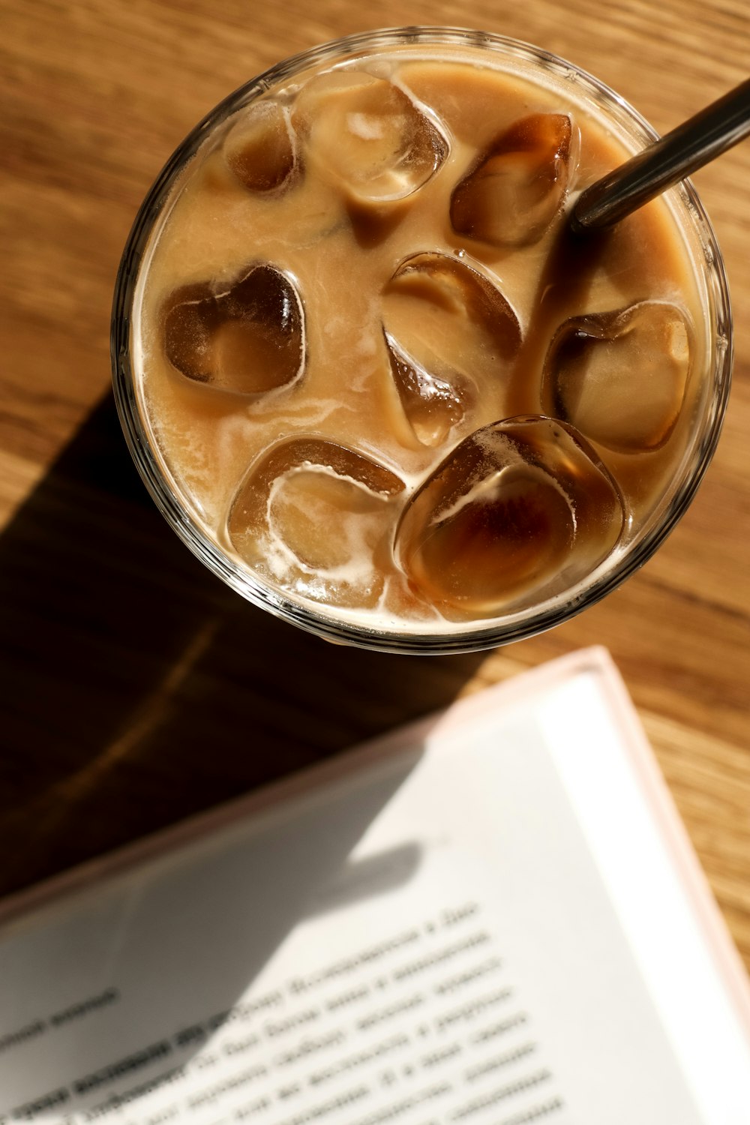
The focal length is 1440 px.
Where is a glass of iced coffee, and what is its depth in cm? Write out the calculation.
Position in the image: (418, 343)
Edge pixels: (265, 73), (571, 613)
Size in the image = √((571 - 265)² + (613 - 73)²) = 621 px
Physical size ≈ 8.5 cm
Distance = focal length × physical size / size in the image = 1440 × 8.5 / 621 = 19.7 cm
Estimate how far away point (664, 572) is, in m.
0.239
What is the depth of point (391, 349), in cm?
19.5
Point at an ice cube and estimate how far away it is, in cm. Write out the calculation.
Position in the image: (508, 519)
Edge pixels: (407, 577), (603, 467)
Size in the image = √((603 - 407)² + (577 - 467)²) = 225 px
Physical size ≈ 3.0 cm
Distance = focal length × physical size / size in the image = 1440 × 3.0 / 225 = 19.2 cm
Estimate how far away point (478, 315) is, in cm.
19.7
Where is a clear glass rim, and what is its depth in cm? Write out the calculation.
Position in the image: (322, 616)
Edge pixels: (322, 45), (493, 643)
Size in the image = √((493 - 322)² + (643 - 45)²) = 622 px
Physical size ≈ 8.6 cm
Distance = focal length × physical size / size in the image = 1440 × 8.6 / 622 = 19.9 cm
